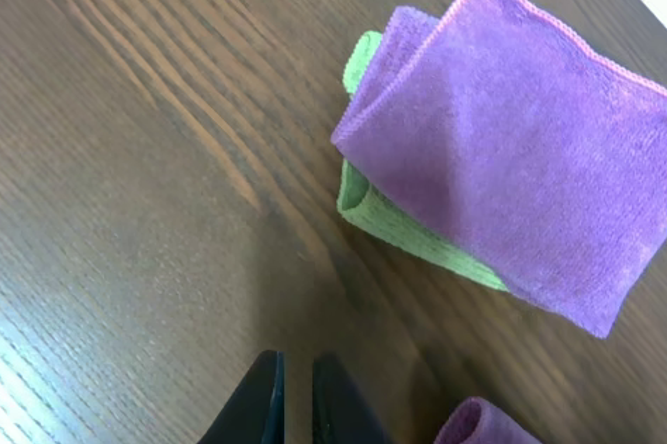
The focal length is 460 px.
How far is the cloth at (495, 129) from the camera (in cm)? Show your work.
True size ~ 16.5 cm
Endpoints: (375, 52), (665, 238)
Apparent size = sqrt((665 - 375)**2 + (238 - 52)**2) = 345 px
Depth = focal length * true size / apparent size = 460 * 16.5 / 345 = 22.0 cm
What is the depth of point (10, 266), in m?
0.204
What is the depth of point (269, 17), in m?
0.266
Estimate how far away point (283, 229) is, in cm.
24.2
